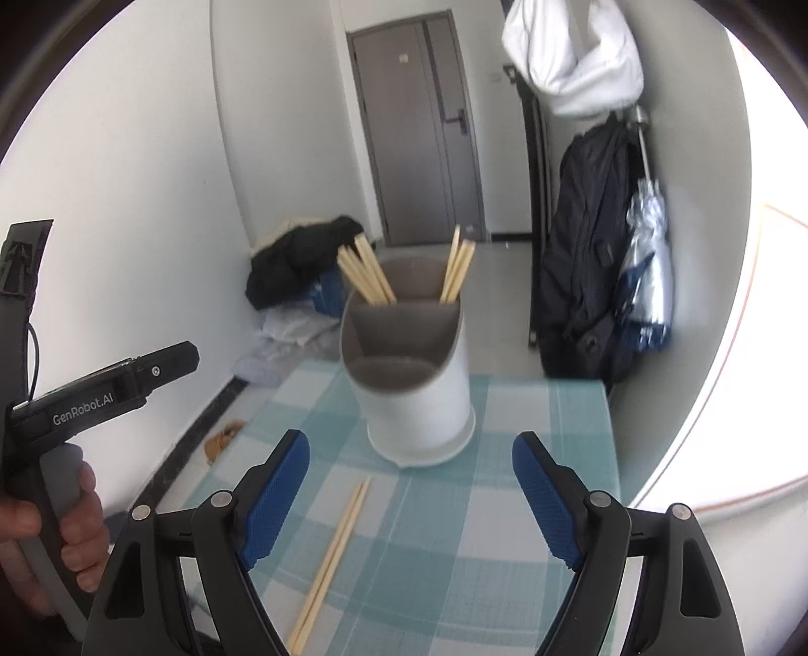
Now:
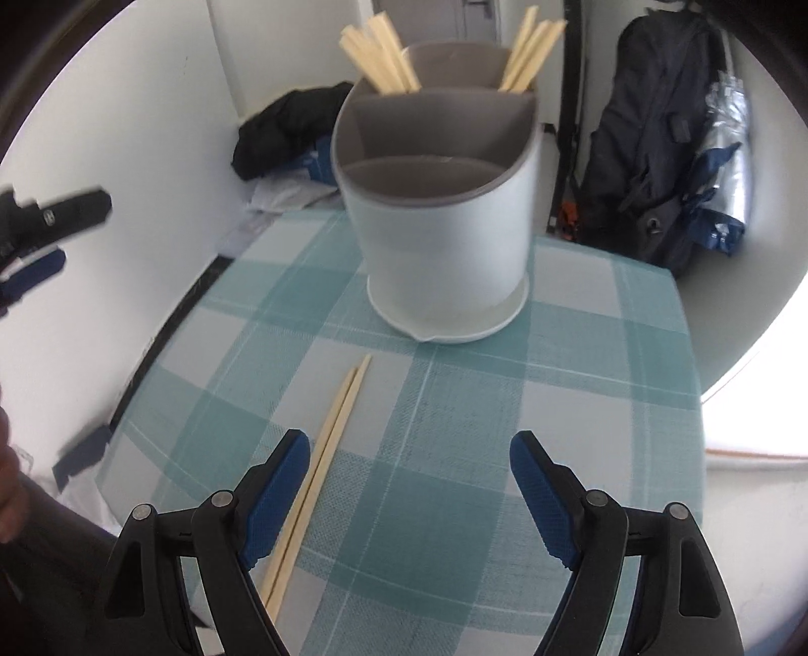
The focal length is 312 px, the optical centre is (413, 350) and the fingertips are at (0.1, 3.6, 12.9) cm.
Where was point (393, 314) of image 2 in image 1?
[385, 449]
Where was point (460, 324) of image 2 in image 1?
[428, 455]
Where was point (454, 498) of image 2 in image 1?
[425, 559]
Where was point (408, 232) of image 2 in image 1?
[389, 407]
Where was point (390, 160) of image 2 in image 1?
[376, 361]
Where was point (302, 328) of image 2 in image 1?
[324, 457]
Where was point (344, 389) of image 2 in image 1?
[354, 497]
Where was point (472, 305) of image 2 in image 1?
[433, 443]
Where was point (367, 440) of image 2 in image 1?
[369, 528]
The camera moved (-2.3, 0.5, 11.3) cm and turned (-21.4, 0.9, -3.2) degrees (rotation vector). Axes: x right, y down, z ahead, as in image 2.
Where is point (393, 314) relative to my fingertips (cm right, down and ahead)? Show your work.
Same point in image 1: (385, 449)
Lens distortion: too large to triangulate
Estimated depth ≈ 19.7 cm
Right of the camera = (x - centre x) * depth / focal length = (393 - 413) * 19.7 / 312 = -1.3 cm
Down from the camera = (y - centre y) * depth / focal length = (314 - 350) * 19.7 / 312 = -2.3 cm
From the fingertips = (right, down, depth) - fingertips = (-1.3, -2.3, 19.7) - (0.1, 3.6, 12.9) = (-1.4, -5.9, 6.8) cm
Would the fingertips close on that exact spot? no
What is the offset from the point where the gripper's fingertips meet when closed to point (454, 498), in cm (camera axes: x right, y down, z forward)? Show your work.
Same point in image 1: (425, 559)
Lens distortion: too large to triangulate
Estimated depth ≈ 14.7 cm
Right of the camera ≈ 2.1 cm
Down from the camera ≈ 7.6 cm
From the fingertips = (right, down, depth) - fingertips = (2.1, 7.6, 14.7) - (0.1, 3.6, 12.9) = (2.0, 4.0, 1.8) cm
Would the fingertips close on that exact spot? no
